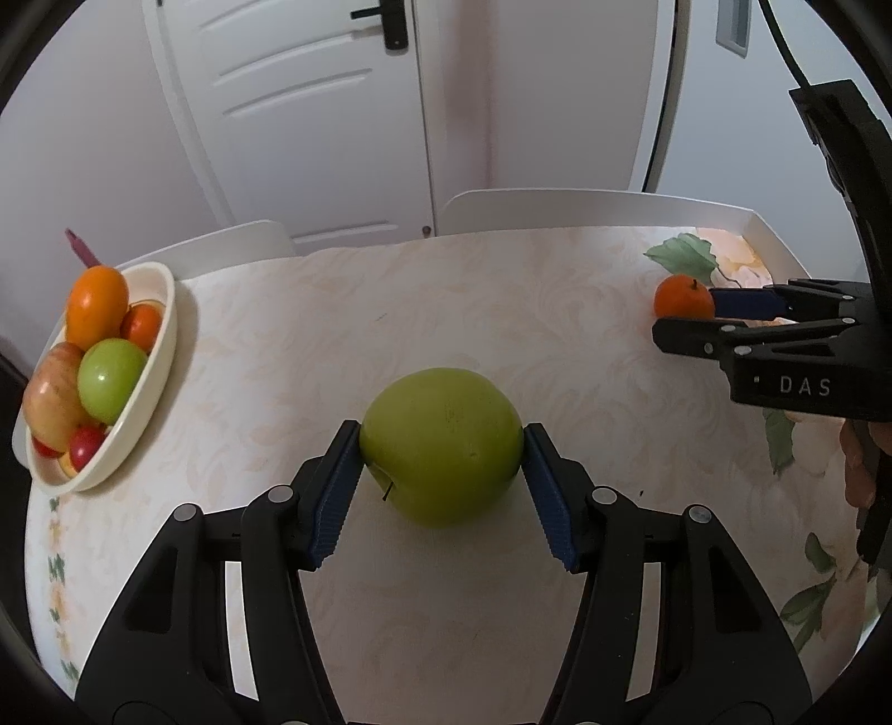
In the picture, would the orange near column 679, row 295 be moved right or left to get to the large green apple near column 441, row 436?
Left.
Does the large green apple measure under 2.9 cm across?
No.
depth check: moving the large green apple to the orange near column 679, row 295, does it go closer to the camera or farther from it?
Farther.
